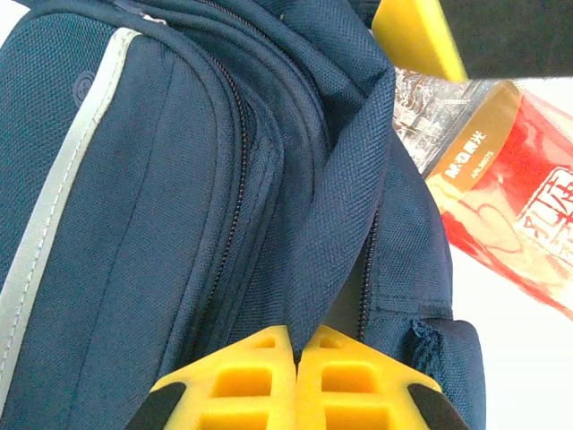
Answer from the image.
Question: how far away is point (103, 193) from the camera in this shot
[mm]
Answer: That's 121 mm.

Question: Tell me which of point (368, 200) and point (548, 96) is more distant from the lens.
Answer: Point (548, 96), by depth.

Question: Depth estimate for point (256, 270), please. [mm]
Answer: It's 115 mm away.

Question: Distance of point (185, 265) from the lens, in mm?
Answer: Depth: 106 mm.

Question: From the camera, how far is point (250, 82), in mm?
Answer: I'd say 124 mm.

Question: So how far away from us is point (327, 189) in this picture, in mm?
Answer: About 89 mm from the camera.

